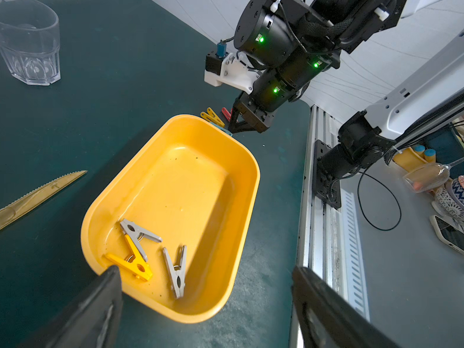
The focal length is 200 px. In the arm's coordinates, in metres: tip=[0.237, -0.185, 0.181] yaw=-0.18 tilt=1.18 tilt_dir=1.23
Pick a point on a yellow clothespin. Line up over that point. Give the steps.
Yellow clothespin: pixel (139, 267)
Spot straight below the gripper: (166, 303)
Gap right in the image: about -0.025 m
Gap up in the image: about 0.038 m
Image right, in the arm's axes = (cos(yaw), sin(yaw)) = (cos(-0.18), sin(-0.18)) = (0.984, -0.179)
Image up, in the arm's axes = (-sin(yaw), cos(yaw)) = (0.179, 0.984)
Move = gap right * image right + gap up * image up = -0.025 * (0.984, -0.179) + 0.038 * (0.179, 0.984) = (-0.018, 0.042) m
Goal = tip + move = (0.237, -0.185) + (-0.018, 0.042) = (0.219, -0.143) m
Length of the move = sqrt((-0.018)^2 + 0.042^2) = 0.046 m
Lined up before the move (within 0.02 m)? 0.046 >= 0.02, so no
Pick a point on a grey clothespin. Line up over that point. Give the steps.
Grey clothespin: pixel (135, 231)
Spot straight below the gripper: (166, 303)
Gap right in the image: about -0.039 m
Gap up in the image: about 0.075 m
Image right, in the arm's axes = (cos(yaw), sin(yaw)) = (cos(-0.18), sin(-0.18)) = (0.984, -0.179)
Image up, in the arm's axes = (-sin(yaw), cos(yaw)) = (0.179, 0.984)
Move = gap right * image right + gap up * image up = -0.039 * (0.984, -0.179) + 0.075 * (0.179, 0.984) = (-0.025, 0.081) m
Goal = tip + move = (0.237, -0.185) + (-0.025, 0.081) = (0.212, -0.104) m
Length of the move = sqrt((-0.025)^2 + 0.081^2) = 0.085 m
Lined up before the move (within 0.02 m)? 0.085 >= 0.02, so no
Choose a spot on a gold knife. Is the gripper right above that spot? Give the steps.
Gold knife: pixel (8, 215)
Spot straight below the gripper: (166, 303)
Gap right in the image: about -0.170 m
Gap up in the image: about 0.074 m
Image right, in the arm's axes = (cos(yaw), sin(yaw)) = (cos(-0.18), sin(-0.18)) = (0.984, -0.179)
Image up, in the arm's axes = (-sin(yaw), cos(yaw)) = (0.179, 0.984)
Move = gap right * image right + gap up * image up = -0.170 * (0.984, -0.179) + 0.074 * (0.179, 0.984) = (-0.154, 0.103) m
Goal = tip + move = (0.237, -0.185) + (-0.154, 0.103) = (0.083, -0.082) m
Length of the move = sqrt((-0.154)^2 + 0.103^2) = 0.185 m
Lined up (within 0.02 m)? 0.185 >= 0.02, so no
